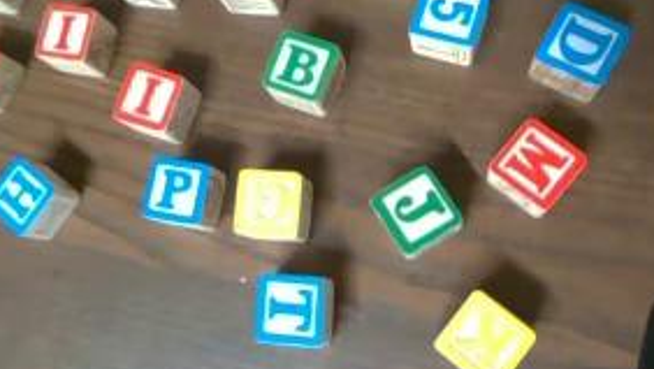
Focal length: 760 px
### Before I pick it up, is the yellow-faced cube at 272,196 wider than 1.6 cm? Reply YES or NO.
YES

### What's the as-the-crow-flies distance from the yellow cube at 483,339 to the block at 534,170? Answer in a sentence.
Measured in 3D, the distance from the yellow cube at 483,339 to the block at 534,170 is 7.4 cm.

### Give me the width of the block at 534,170, please. Tell me briefly.
The estimated width of the block at 534,170 is 2.9 cm.

